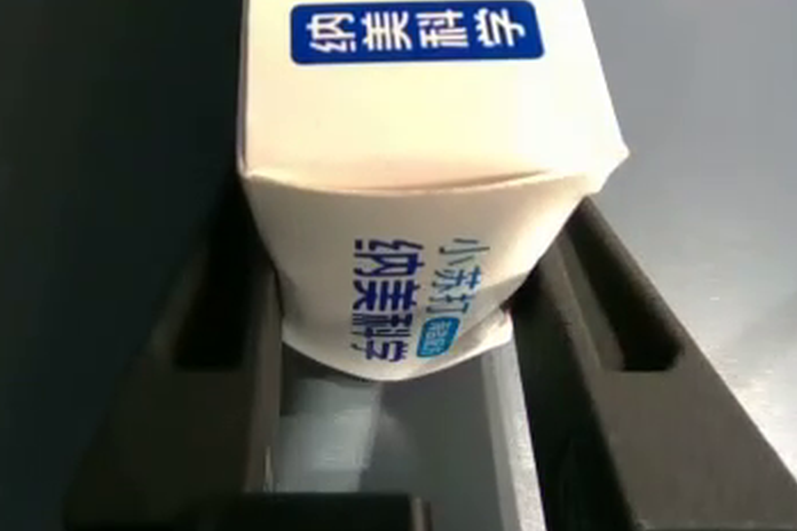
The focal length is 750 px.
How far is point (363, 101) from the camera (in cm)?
7.9
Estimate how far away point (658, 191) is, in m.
0.15
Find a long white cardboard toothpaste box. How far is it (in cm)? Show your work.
Position in the image: (429, 138)
Opposite edges: (243, 65), (598, 65)
Size in pixels = 598 − 243 = 355 px
True size ≈ 3.8 cm
Depth = focal length × true size ÷ size in pixels = 750 × 3.8 ÷ 355 = 8.0 cm
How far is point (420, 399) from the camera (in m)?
0.13
